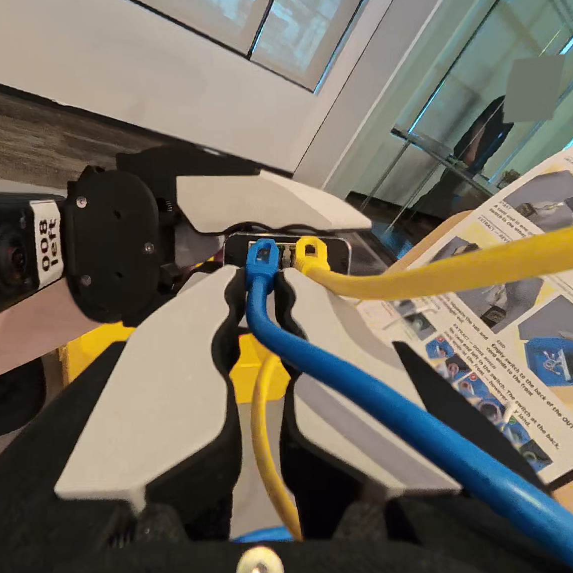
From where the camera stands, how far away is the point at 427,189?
15.581 ft

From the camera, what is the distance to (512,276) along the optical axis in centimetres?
7.4

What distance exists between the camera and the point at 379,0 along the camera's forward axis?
3151mm

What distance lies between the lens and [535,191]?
1.691 feet

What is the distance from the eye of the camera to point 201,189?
0.19m

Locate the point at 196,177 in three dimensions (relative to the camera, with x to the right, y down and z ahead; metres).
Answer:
(-0.044, -0.051, 0.187)

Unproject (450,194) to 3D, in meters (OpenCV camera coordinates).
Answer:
(1.794, -1.016, 4.611)

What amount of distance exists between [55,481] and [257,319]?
57mm

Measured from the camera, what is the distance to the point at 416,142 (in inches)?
149.50

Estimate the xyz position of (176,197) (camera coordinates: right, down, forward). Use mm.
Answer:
(-54, -42, 191)

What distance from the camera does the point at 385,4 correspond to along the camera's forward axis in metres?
3.19

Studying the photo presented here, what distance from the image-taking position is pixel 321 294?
0.11 metres

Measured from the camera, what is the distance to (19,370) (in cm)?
39.0
